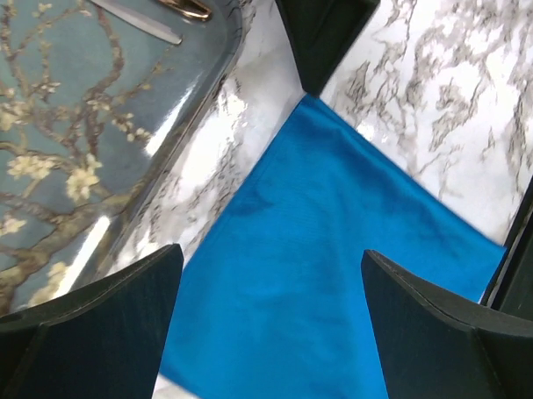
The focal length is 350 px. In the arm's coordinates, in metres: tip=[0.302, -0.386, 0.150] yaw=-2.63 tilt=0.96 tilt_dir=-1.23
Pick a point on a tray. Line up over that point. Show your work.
Tray: at (102, 100)
Where the gripper would land: (239, 249)
Offset right in the picture ≈ -0.101 m
Offset up in the picture ≈ 0.110 m
Picture right, in the arm's axes = (cos(yaw), sin(yaw)) = (cos(-2.63), sin(-2.63)) = (-0.872, -0.490)
Picture up, in the arm's axes = (-sin(yaw), cos(yaw)) = (0.490, -0.872)
Move = offset right * picture right + offset up * picture up = -0.101 * (-0.872, -0.490) + 0.110 * (0.490, -0.872) = (0.142, -0.046) m
New position = tip + move = (0.302, -0.386) + (0.142, -0.046) = (0.444, -0.432) m
Distance to move = sqrt(0.142^2 + (-0.046)^2) = 0.149 m
Lined up already (within 0.02 m)? 0.149 >= 0.02, so no
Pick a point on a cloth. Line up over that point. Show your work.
Cloth: at (270, 341)
Where the gripper would land: (239, 249)
Offset right in the picture ≈ 0.025 m
Offset up in the picture ≈ -0.075 m
Picture right, in the arm's axes = (cos(yaw), sin(yaw)) = (cos(-2.63), sin(-2.63)) = (-0.872, -0.490)
Picture up, in the arm's axes = (-sin(yaw), cos(yaw)) = (0.490, -0.872)
Move = offset right * picture right + offset up * picture up = 0.025 * (-0.872, -0.490) + (-0.075) * (0.490, -0.872) = (-0.059, 0.053) m
New position = tip + move = (0.302, -0.386) + (-0.059, 0.053) = (0.243, -0.333) m
Distance to move = sqrt((-0.059)^2 + 0.053^2) = 0.079 m
Lined up already (within 0.02 m)? 0.079 >= 0.02, so no
